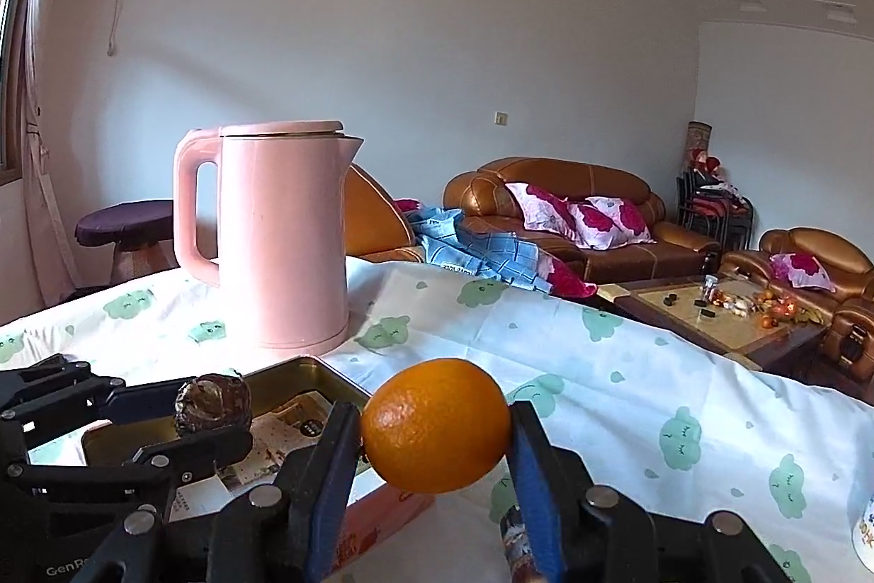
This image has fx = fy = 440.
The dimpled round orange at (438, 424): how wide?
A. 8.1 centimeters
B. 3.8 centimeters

B

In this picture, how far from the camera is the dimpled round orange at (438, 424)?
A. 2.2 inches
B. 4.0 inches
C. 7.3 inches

B

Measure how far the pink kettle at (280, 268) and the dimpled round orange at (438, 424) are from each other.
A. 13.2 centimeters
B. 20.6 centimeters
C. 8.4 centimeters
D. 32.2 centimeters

D

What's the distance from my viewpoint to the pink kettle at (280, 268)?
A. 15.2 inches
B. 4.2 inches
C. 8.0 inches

A

